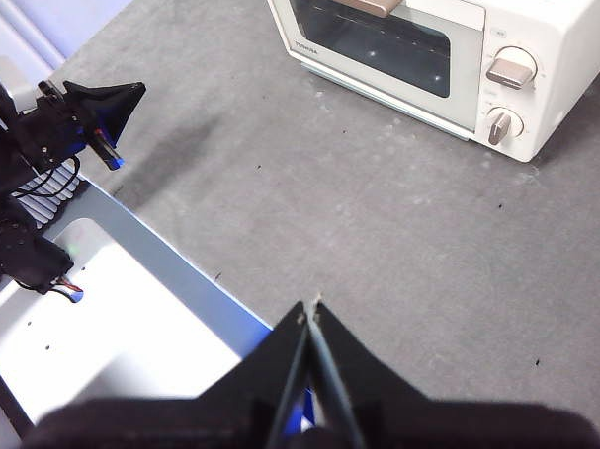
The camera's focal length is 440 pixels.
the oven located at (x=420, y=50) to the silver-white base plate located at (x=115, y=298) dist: 0.449 meters.
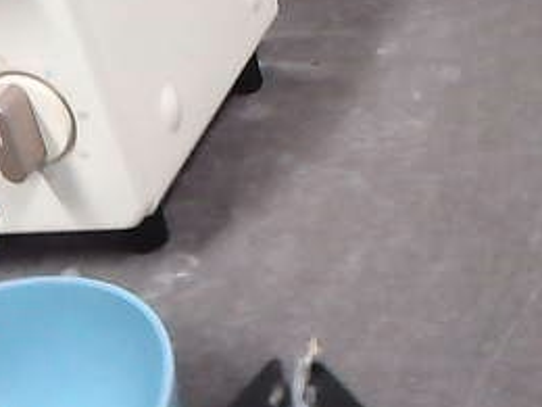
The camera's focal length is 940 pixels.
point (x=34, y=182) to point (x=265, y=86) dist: 0.184 meters.
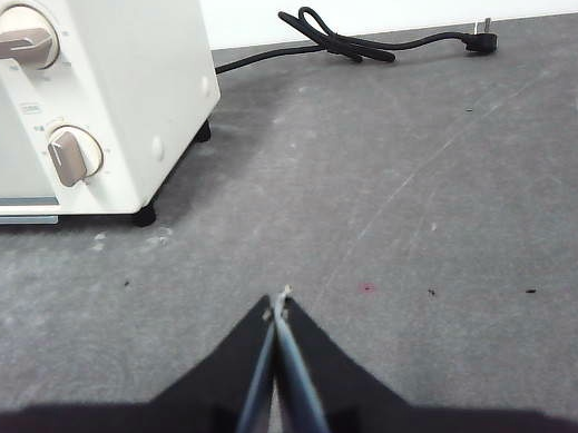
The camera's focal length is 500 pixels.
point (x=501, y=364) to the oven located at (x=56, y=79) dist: 0.291 meters.
